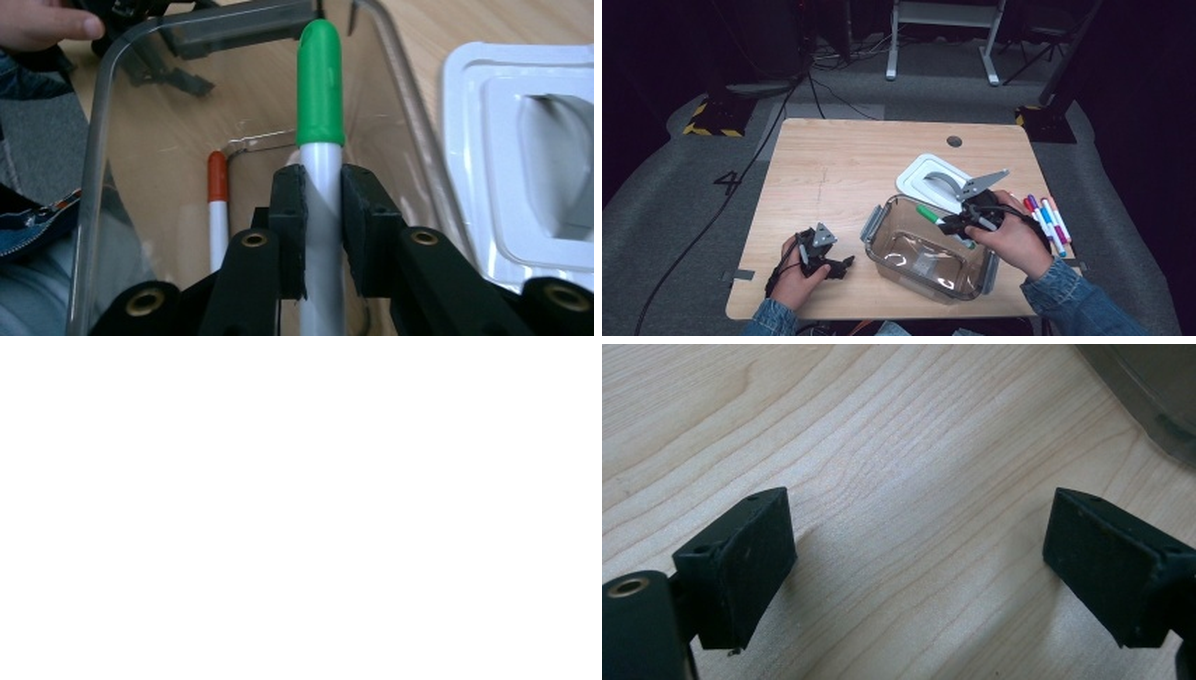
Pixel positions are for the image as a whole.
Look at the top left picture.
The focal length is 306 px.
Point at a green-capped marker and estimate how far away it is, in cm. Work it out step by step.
Location: (321, 90)
Edge pixels: (297, 82), (340, 82)
Apparent size = 340 − 297 = 43 px
Actual size ≈ 1.7 cm
Distance from the camera = focal length × actual size / apparent size = 306 × 1.7 / 43 = 12.1 cm
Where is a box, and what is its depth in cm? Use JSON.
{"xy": [98, 162], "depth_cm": 14.9}
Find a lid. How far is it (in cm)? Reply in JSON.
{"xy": [483, 140], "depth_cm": 25.7}
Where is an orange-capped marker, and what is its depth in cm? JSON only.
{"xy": [217, 203], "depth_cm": 25.0}
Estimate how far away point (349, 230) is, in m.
0.089
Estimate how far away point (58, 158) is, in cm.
100.2
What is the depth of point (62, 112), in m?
1.066
